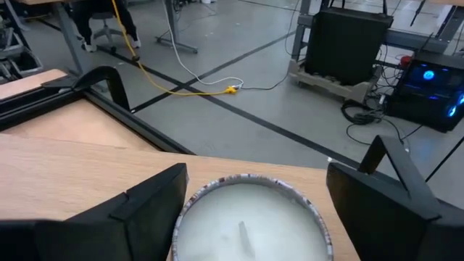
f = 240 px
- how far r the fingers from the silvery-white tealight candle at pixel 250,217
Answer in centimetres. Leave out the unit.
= 2.2
